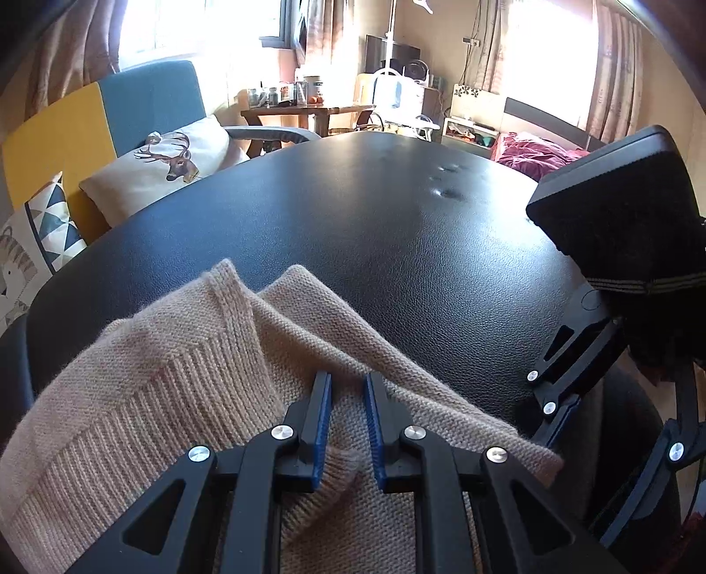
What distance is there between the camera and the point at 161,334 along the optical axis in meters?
0.094

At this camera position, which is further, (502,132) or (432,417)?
(502,132)

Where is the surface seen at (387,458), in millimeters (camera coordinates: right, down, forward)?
(12, 46, 72)

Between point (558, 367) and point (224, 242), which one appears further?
point (224, 242)

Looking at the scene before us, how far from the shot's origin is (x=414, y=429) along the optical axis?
0.081 meters

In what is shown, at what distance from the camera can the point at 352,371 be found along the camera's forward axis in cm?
11.8

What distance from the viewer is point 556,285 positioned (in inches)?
8.44

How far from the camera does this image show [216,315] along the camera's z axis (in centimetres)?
10.9

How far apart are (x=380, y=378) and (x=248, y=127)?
0.954 m

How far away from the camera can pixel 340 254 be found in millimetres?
220

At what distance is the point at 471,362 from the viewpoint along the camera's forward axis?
0.153 m

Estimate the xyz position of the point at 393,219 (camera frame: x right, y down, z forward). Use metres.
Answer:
(0.047, -0.090, 0.266)

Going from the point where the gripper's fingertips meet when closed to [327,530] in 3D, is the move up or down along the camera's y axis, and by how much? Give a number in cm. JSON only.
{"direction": "down", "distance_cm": 5.1}

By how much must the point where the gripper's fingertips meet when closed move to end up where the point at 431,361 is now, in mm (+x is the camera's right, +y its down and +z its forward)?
(50, -2, 23)

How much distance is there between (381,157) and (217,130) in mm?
626

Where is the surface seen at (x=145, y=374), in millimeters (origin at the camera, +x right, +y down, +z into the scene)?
(-81, 27, 84)

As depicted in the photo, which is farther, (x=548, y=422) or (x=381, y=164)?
(x=381, y=164)

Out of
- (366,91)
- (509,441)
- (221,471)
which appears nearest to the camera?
(221,471)

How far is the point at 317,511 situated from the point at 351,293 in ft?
0.458

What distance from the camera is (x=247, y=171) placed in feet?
1.198

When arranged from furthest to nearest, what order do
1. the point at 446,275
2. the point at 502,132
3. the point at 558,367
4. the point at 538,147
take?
the point at 502,132 → the point at 538,147 → the point at 446,275 → the point at 558,367

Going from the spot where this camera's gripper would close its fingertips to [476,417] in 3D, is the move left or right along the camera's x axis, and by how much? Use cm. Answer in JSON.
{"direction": "right", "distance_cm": 6.1}

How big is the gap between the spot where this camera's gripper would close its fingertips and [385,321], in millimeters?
56

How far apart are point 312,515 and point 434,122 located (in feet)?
9.682

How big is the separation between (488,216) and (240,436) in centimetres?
34.7

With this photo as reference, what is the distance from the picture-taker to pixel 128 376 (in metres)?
0.080

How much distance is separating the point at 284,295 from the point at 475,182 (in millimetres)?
415
